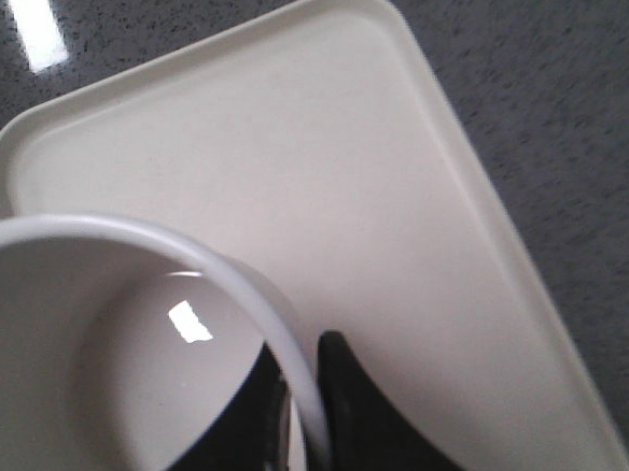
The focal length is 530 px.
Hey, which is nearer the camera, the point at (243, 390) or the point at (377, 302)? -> point at (243, 390)
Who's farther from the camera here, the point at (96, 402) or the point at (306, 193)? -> point at (306, 193)
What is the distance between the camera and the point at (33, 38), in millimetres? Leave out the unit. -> 290
